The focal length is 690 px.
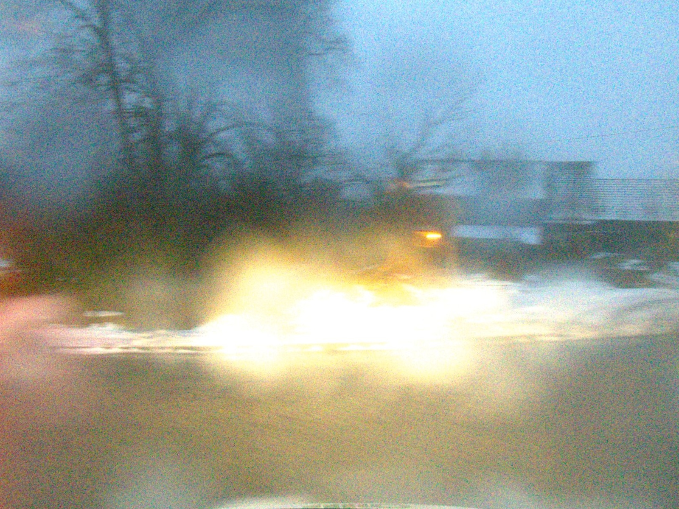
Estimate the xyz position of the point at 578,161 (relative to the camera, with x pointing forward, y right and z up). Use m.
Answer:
(58.25, 20.10, 7.49)

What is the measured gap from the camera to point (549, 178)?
2273 inches

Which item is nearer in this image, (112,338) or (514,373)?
(514,373)

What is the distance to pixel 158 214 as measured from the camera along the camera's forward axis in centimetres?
2574

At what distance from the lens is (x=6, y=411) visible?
7.41 meters

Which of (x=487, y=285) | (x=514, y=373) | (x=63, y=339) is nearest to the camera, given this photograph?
(x=514, y=373)

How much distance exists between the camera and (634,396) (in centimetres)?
708

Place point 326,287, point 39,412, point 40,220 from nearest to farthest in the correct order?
1. point 39,412
2. point 326,287
3. point 40,220

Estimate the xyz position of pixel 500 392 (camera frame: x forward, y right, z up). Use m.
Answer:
(7.42, 1.73, -1.42)

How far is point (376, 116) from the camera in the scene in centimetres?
2390

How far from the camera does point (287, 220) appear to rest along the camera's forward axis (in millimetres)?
27075

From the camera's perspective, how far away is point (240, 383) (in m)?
8.73

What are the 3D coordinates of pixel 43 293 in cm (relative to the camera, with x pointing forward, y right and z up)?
(1789, -781, -98)

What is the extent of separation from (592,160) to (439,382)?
2136 inches

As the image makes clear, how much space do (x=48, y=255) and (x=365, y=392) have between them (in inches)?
500

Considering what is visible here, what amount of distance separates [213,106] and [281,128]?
3934mm

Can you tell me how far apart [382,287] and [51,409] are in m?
9.77

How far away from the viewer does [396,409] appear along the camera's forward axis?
697 centimetres

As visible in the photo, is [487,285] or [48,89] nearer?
[48,89]

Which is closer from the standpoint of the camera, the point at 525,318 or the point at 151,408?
the point at 151,408

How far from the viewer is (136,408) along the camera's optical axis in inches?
296

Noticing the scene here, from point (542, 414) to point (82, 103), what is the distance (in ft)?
75.1

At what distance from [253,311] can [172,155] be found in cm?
1469
